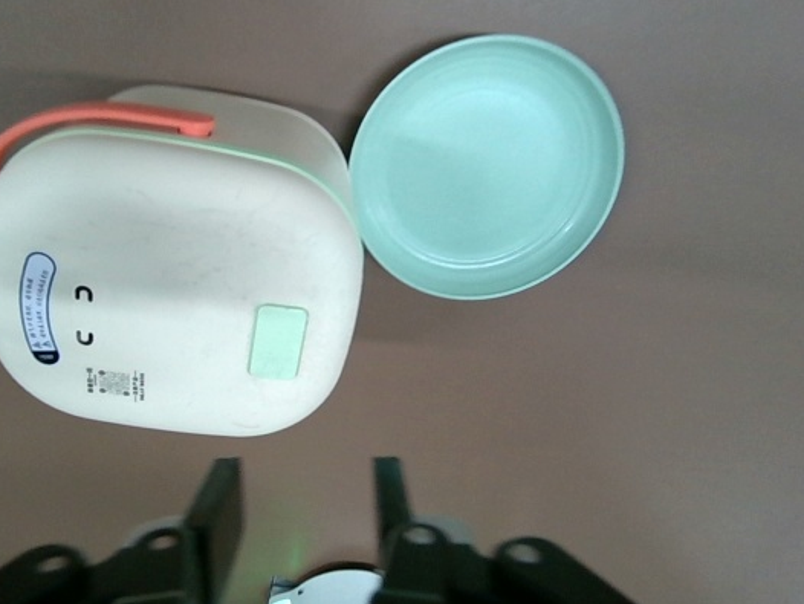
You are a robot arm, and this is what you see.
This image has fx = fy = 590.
Is the small pale green rectangular button more than 5 centimetres in width? Yes or no? Answer: no
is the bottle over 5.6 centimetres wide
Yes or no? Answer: not in the image
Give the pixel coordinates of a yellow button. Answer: no yellow button visible
